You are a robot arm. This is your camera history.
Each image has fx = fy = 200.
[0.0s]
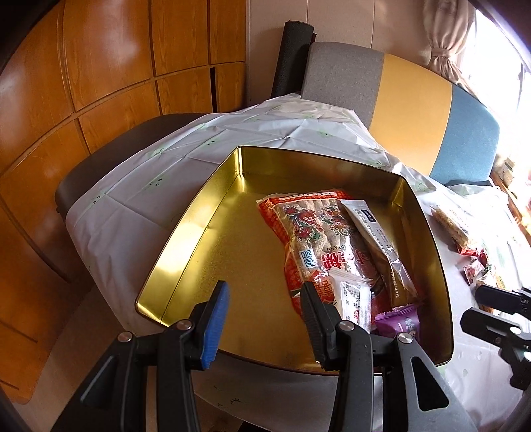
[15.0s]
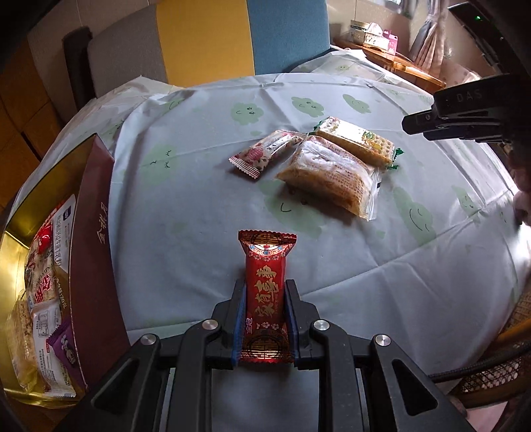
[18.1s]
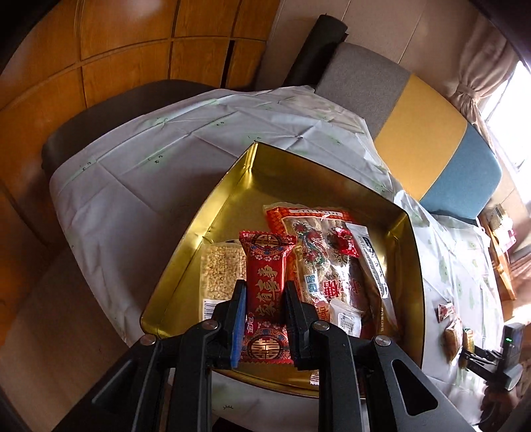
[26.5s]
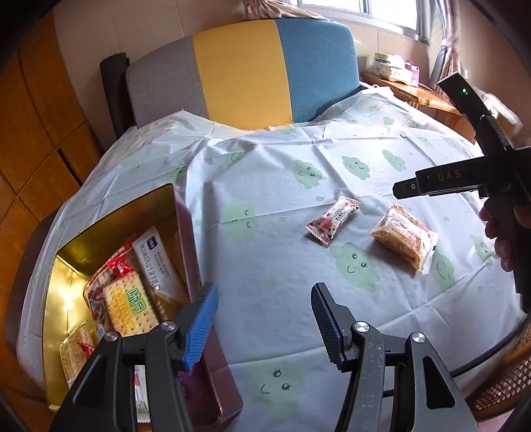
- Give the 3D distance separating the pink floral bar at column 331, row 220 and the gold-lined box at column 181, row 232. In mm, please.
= 166
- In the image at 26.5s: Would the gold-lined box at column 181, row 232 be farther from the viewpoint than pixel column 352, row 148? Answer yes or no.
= No.
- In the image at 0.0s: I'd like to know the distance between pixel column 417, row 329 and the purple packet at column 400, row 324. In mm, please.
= 21
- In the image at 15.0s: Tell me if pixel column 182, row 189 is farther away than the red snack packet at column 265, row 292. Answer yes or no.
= Yes.
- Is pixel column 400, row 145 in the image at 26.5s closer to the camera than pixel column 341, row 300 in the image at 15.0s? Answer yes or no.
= No.
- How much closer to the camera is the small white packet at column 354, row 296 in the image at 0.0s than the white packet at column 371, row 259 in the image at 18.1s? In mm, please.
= 73
